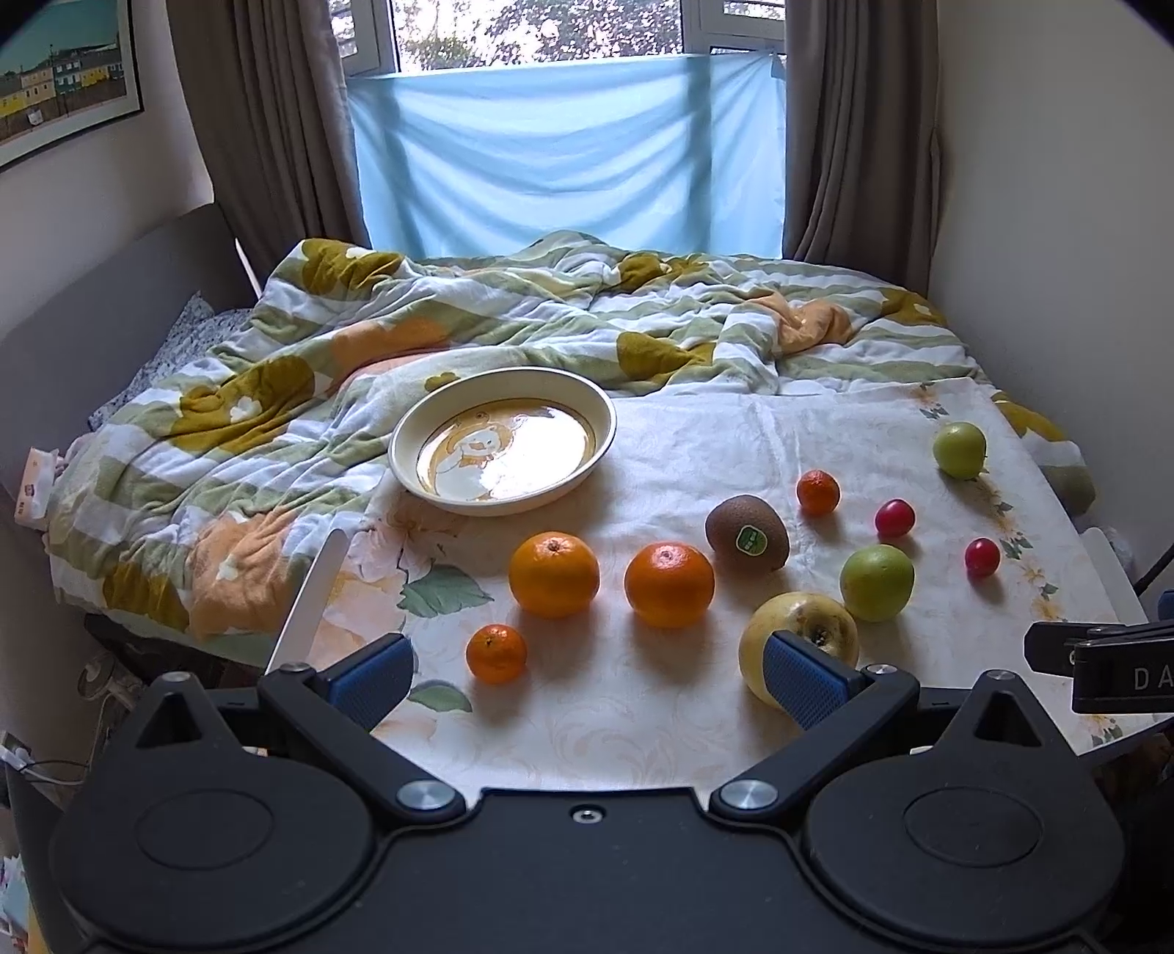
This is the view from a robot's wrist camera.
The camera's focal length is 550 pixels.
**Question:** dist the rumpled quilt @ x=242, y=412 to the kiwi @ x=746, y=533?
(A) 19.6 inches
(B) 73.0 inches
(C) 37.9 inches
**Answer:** (C) 37.9 inches

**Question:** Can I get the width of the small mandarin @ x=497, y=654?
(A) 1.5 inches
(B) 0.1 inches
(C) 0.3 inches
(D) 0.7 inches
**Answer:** (A) 1.5 inches

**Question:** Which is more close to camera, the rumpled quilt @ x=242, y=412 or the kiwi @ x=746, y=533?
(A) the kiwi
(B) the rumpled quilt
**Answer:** (A) the kiwi

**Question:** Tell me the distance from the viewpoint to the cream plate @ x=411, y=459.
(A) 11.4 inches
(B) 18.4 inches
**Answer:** (B) 18.4 inches

